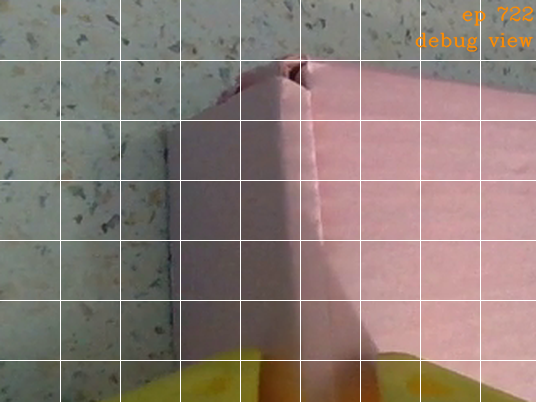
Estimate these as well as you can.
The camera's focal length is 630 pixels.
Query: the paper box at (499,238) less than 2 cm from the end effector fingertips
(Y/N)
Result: N.
